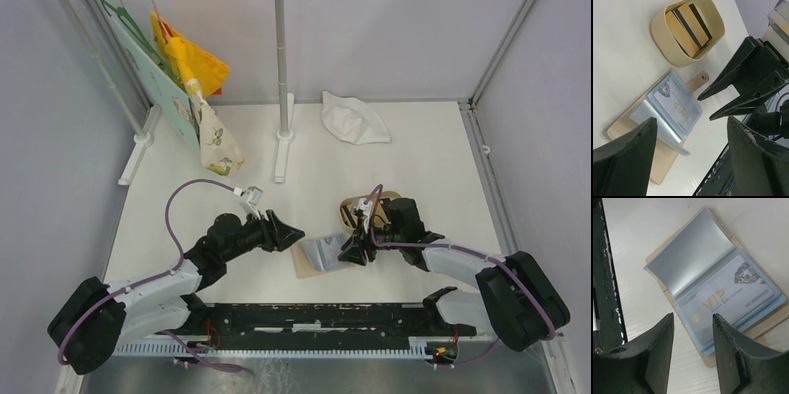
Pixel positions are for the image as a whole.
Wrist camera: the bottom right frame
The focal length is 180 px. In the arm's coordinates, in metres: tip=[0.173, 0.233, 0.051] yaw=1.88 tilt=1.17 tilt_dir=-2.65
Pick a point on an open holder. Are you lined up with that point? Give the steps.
Open holder: pixel (689, 263)
Going straight down, the gripper lands at: (706, 320)
Offset right in the picture ≈ -0.019 m
Offset up in the picture ≈ 0.066 m
Picture right, in the arm's axes = (cos(yaw), sin(yaw)) = (cos(1.88), sin(1.88)) = (-0.304, 0.953)
Picture up, in the arm's axes = (-sin(yaw), cos(yaw)) = (-0.953, -0.304)
Move = offset right × picture right + offset up × picture up = -0.019 × (-0.304, 0.953) + 0.066 × (-0.953, -0.304) = (-0.057, -0.038) m
Goal = tip + move = (0.173, 0.233) + (-0.057, -0.038) = (0.116, 0.195) m
Length of the move = √((-0.057)² + (-0.038)²) = 0.069 m
Lined up (within 0.02 m)? 0.069 ≥ 0.02, so no
